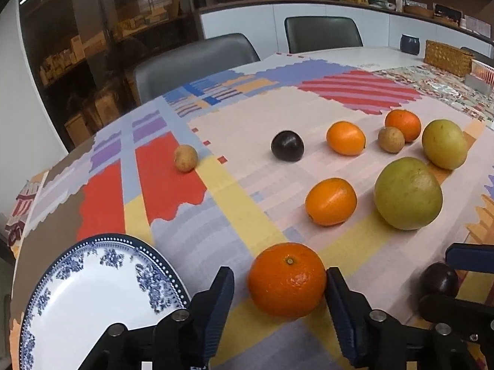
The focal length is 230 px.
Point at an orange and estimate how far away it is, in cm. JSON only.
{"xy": [286, 276], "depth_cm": 9.9}
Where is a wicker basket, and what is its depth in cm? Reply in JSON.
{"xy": [441, 51], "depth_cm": 47.1}
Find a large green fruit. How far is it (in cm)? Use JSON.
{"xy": [408, 194], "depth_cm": 11.8}
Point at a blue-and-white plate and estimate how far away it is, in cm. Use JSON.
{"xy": [108, 279], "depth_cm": 13.5}
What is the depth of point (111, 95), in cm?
81.4
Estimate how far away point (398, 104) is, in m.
0.28
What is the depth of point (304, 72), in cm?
41.5
